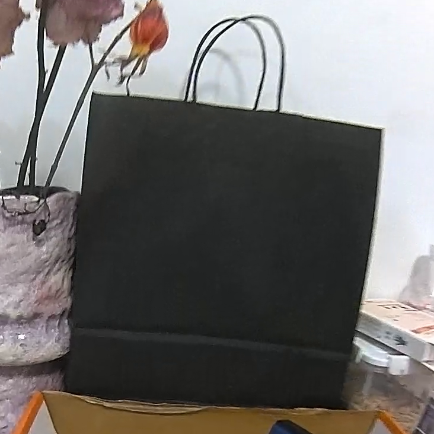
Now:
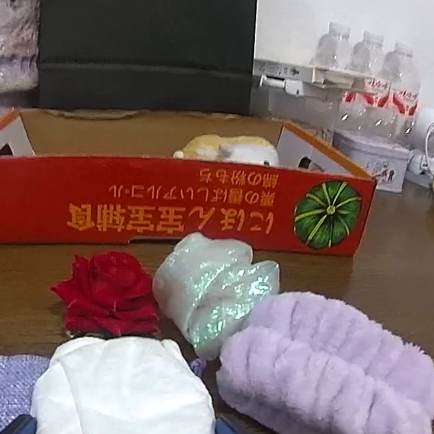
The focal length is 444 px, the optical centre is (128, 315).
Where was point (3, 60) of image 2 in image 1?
[21, 321]
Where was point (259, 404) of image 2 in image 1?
out of view
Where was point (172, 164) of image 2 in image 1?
out of view
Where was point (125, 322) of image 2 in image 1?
out of view
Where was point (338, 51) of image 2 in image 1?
out of view
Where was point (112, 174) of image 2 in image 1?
out of view
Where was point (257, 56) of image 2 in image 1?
hidden
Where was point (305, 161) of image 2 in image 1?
out of view
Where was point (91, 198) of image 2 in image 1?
out of view
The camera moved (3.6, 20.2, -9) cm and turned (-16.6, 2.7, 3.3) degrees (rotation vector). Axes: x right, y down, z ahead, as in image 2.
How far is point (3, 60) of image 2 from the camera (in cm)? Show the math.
Match in image 1: (21, 321)
Lens distortion: too large to triangulate
Estimated depth: about 43.7 cm
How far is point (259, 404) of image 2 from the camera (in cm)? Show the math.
Match in image 1: out of view, so can't triangulate
Estimated depth: about 17.5 cm
